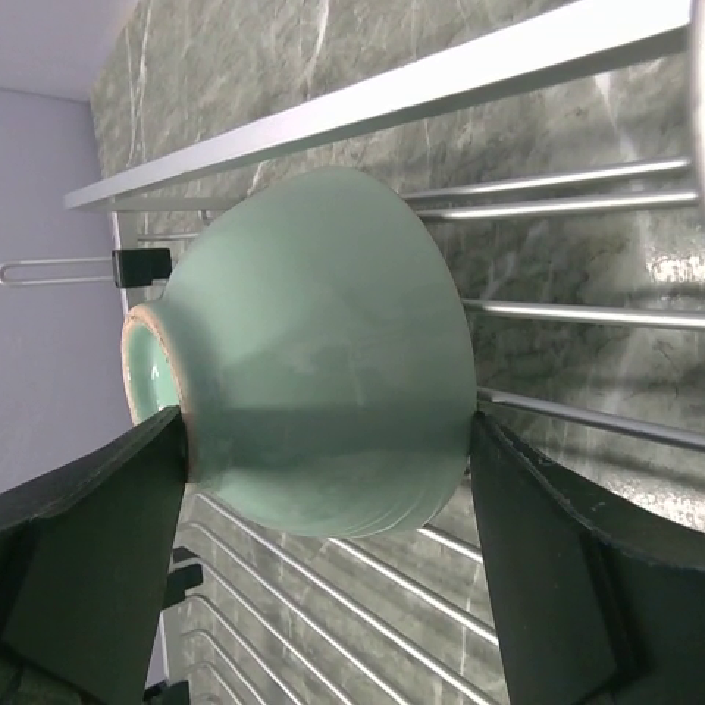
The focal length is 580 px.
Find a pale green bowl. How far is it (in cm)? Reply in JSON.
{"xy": [304, 337], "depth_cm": 12.7}
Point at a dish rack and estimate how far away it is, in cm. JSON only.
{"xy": [403, 632], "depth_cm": 26.5}
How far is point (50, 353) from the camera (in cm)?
53.4
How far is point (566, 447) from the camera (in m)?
0.185
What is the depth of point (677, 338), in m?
0.153
